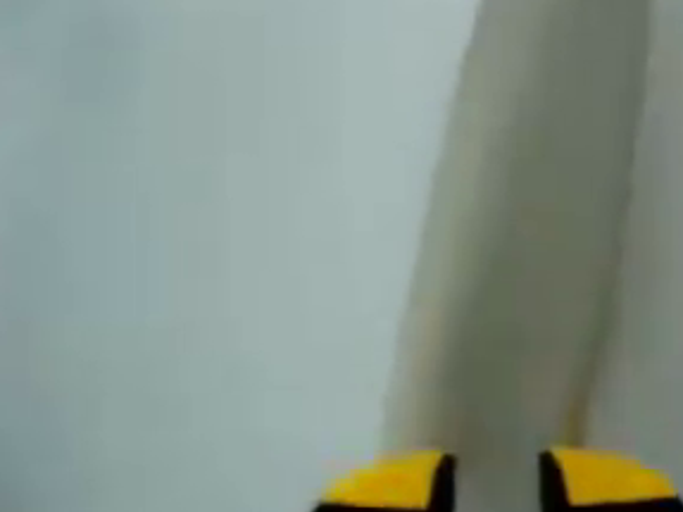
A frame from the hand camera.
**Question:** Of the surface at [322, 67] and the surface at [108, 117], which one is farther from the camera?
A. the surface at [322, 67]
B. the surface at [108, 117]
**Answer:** B.

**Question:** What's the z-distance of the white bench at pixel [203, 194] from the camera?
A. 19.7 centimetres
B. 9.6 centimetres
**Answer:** A.

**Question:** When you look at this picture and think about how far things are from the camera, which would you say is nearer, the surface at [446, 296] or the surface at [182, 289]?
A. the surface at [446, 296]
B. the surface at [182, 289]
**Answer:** A.

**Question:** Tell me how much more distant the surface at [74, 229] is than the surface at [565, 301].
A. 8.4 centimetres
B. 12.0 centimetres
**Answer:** A.

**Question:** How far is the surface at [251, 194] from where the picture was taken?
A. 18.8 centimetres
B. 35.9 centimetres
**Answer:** A.

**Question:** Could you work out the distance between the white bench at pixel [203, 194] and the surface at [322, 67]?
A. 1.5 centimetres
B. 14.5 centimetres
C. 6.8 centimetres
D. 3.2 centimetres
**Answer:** C.

